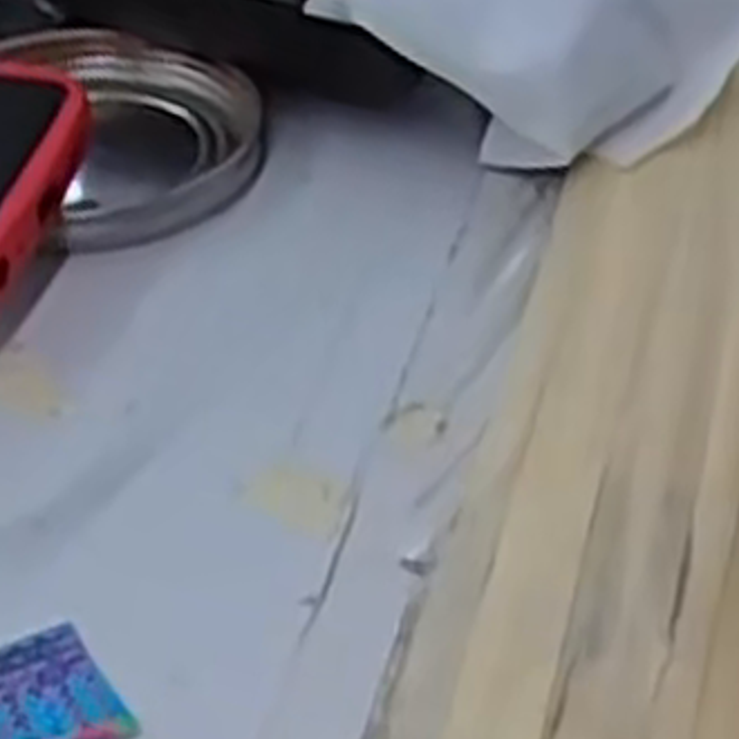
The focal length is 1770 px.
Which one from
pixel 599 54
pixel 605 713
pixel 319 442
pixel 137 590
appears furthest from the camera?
pixel 599 54

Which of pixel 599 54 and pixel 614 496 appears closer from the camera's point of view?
pixel 614 496

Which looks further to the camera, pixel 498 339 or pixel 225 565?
pixel 498 339

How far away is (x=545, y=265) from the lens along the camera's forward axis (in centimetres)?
35.2

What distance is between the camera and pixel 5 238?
33.9cm

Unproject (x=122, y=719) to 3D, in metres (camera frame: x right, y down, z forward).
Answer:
(-0.037, 0.053, 0.266)

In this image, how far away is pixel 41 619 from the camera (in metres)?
0.283

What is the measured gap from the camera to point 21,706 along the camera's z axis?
267mm

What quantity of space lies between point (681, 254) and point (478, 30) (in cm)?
6.6

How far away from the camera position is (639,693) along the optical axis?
0.264 meters

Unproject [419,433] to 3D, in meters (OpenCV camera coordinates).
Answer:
(0.009, 0.012, 0.319)

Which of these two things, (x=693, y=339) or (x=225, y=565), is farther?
(x=693, y=339)

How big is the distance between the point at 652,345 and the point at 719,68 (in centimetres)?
9.2

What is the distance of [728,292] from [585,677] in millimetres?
103

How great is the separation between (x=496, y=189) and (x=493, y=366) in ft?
0.223

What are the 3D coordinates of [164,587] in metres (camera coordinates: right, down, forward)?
(-0.034, 0.036, 0.289)

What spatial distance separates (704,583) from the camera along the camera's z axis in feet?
0.918

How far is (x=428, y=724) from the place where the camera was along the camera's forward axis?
0.264 m

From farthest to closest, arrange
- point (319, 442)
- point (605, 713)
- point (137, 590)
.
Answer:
point (319, 442)
point (137, 590)
point (605, 713)

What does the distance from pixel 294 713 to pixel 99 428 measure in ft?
0.259

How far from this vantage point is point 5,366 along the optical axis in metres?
0.338

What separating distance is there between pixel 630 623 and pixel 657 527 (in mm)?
21

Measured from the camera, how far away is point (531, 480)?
299 millimetres
